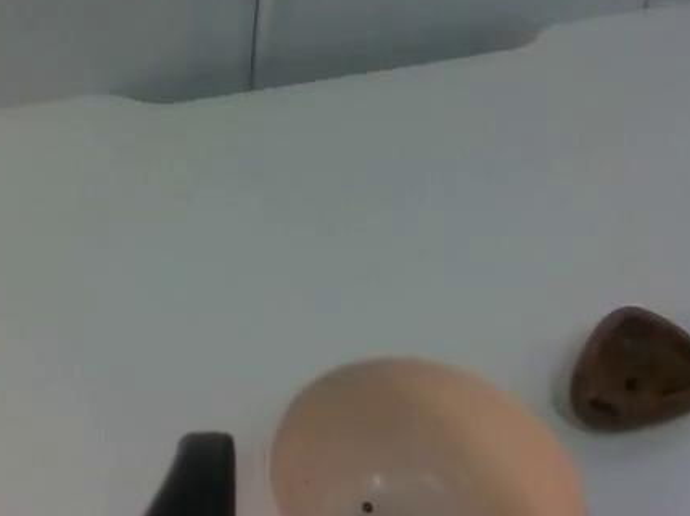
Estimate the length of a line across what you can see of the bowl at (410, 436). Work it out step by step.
True size ≈ 14.4 cm
Opposite edges: (268, 473), (579, 480)
Size in pixels = √((579 - 268)² + (480 - 473)²) = 311 px
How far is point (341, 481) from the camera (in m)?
0.523
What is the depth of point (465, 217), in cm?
71.0
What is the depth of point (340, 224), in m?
0.699
